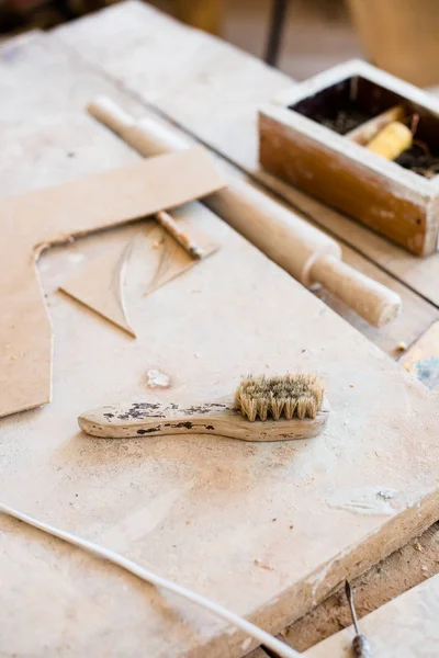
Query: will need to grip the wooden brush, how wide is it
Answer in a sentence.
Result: The width of the wooden brush is 30 millimetres.
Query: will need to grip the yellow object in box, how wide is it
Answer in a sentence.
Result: The width of the yellow object in box is 31 millimetres.
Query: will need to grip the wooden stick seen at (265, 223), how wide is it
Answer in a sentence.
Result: The width of the wooden stick seen at (265, 223) is 45 millimetres.
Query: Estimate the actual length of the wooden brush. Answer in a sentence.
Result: The overall length of the wooden brush works out to 199 millimetres.
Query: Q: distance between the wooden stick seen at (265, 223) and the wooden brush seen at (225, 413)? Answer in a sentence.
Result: The wooden brush seen at (225, 413) lies at a distance from the wooden stick seen at (265, 223) of about 262 millimetres.
